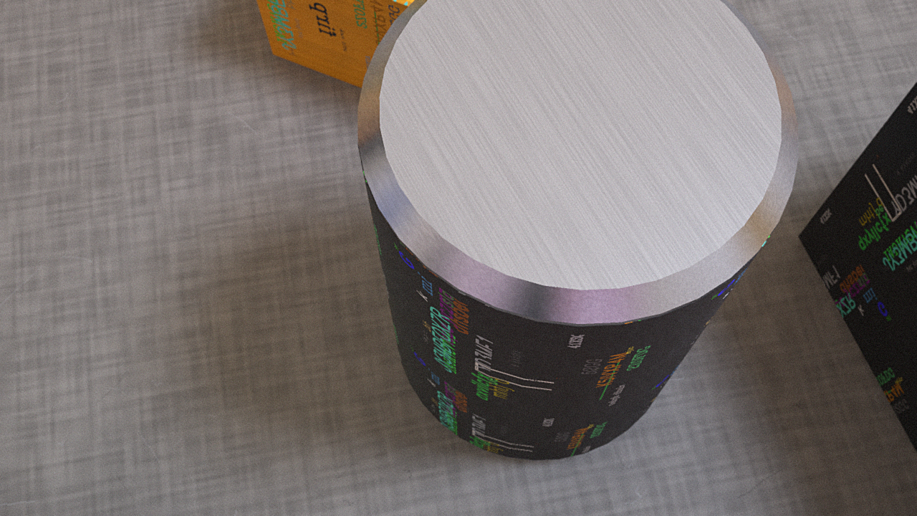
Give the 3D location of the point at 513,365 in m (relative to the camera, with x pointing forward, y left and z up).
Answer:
(0.170, -0.010, -0.019)

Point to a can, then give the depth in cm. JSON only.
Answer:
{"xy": [566, 202], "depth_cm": 14.9}

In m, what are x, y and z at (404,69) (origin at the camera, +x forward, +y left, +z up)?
(0.159, 0.009, 0.031)

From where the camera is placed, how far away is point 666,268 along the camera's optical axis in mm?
145

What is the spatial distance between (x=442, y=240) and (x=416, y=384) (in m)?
0.093

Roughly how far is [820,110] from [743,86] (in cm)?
14.1

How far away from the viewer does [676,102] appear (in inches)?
6.17

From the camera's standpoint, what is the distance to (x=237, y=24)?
29.8cm

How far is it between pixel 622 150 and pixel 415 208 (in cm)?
3.5

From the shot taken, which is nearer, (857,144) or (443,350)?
(443,350)

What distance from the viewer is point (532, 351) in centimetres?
16.0

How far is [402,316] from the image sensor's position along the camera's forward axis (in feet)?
0.633

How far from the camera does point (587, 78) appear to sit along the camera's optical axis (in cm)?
15.9

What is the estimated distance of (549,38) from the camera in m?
0.162

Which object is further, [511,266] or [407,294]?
[407,294]

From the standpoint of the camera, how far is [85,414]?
0.248 meters

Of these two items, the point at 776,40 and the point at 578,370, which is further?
the point at 776,40

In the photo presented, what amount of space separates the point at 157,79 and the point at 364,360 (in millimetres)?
111
